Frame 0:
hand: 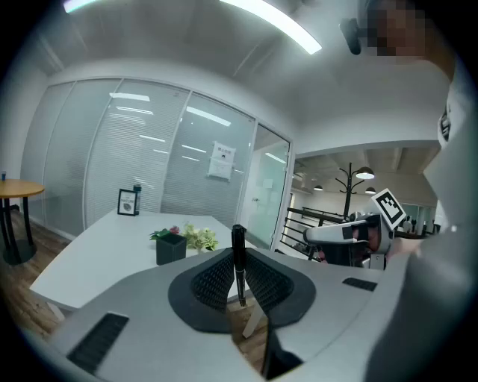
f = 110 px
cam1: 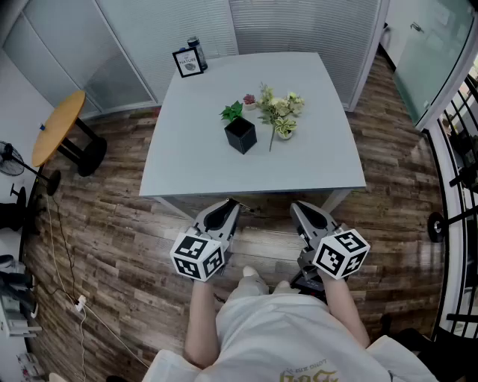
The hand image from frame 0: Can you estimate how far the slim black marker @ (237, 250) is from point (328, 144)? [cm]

241 cm

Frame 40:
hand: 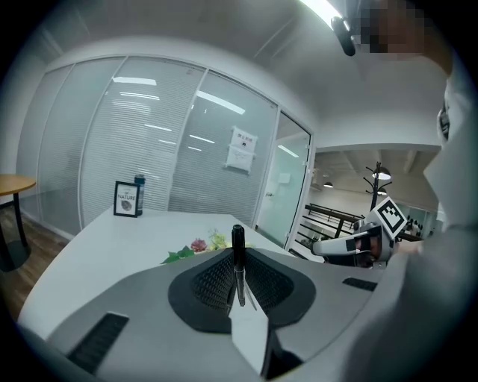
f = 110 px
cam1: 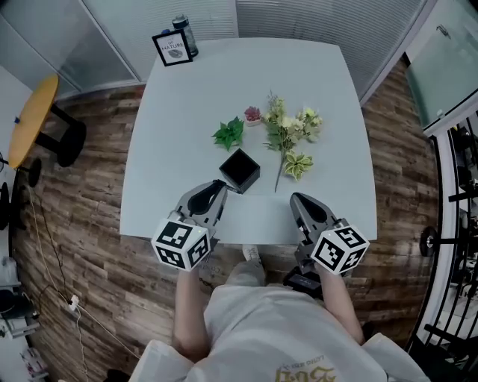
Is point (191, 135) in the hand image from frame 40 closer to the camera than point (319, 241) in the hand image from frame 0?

no

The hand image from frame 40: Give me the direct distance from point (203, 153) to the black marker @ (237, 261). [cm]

118 cm

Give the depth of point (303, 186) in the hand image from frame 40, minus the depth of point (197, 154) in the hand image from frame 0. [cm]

49 cm

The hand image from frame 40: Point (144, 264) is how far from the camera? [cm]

26 cm

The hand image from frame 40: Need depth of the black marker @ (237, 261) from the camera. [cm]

10 cm

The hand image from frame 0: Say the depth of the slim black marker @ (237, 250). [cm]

10 cm

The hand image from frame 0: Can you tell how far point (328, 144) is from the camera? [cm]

163 cm

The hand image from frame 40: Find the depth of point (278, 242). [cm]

206 cm

